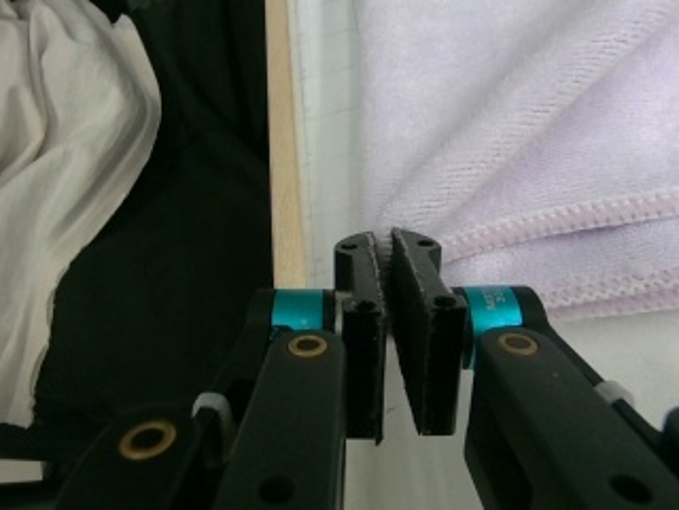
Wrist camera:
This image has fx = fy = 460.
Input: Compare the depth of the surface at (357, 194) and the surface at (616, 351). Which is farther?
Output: The surface at (357, 194).
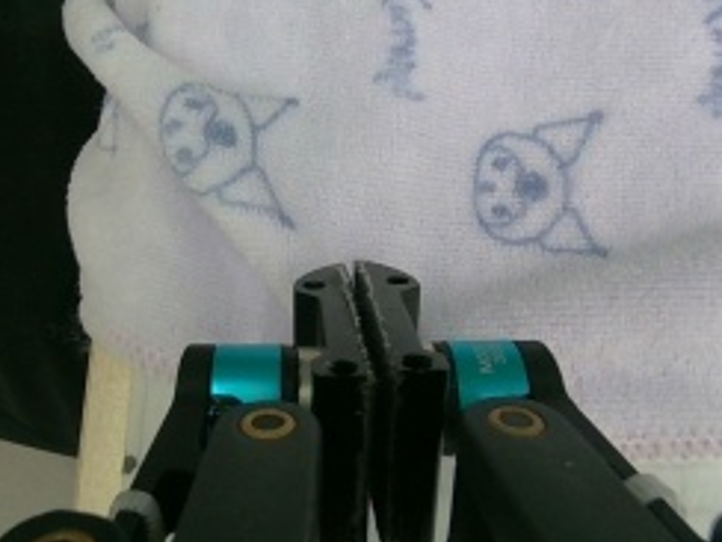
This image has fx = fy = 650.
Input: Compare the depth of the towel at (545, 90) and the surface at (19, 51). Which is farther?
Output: The surface at (19, 51).
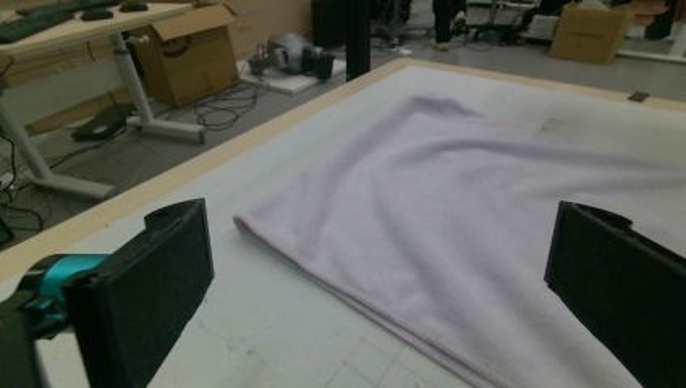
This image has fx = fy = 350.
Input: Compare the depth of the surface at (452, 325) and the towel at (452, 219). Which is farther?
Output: The towel at (452, 219).
